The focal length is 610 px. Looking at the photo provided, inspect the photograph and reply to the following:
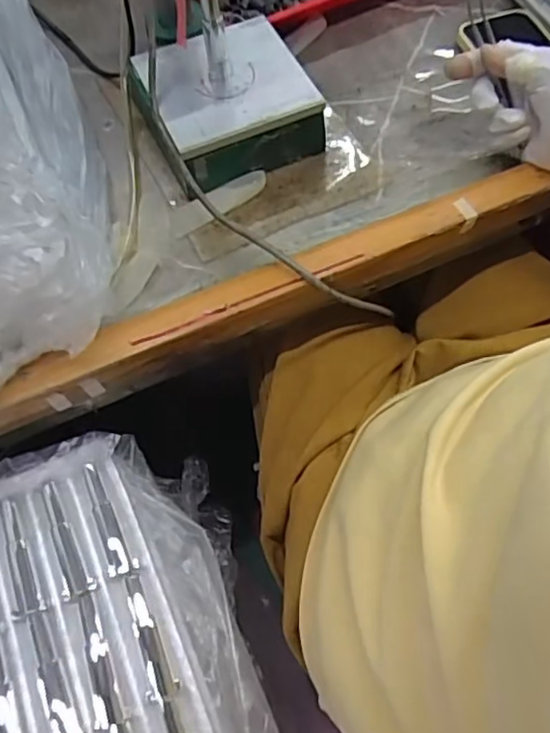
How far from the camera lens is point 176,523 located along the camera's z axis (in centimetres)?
45.5

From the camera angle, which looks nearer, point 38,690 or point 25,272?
point 25,272

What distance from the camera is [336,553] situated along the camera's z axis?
39.5 cm

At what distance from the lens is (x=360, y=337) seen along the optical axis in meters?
0.51

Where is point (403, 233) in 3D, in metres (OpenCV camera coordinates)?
(0.095, -0.098, 0.444)

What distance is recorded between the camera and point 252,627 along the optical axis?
0.75 m

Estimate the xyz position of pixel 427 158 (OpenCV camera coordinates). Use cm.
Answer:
(12.7, -17.4, 50.0)

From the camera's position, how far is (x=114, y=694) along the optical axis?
0.39 m

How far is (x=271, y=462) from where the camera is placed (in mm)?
491

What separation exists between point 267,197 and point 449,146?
0.521 ft

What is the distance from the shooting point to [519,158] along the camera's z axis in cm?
48.4

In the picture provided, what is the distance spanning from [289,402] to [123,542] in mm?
158

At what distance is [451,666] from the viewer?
0.837 feet

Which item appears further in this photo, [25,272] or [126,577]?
[126,577]

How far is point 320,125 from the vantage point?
48.6 centimetres

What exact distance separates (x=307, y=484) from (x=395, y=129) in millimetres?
310

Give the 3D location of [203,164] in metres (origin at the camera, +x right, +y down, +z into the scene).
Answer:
(-0.053, -0.156, 0.472)

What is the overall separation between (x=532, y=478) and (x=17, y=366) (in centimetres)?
31.6

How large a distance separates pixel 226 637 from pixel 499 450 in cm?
24.7

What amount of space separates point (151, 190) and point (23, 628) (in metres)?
0.33
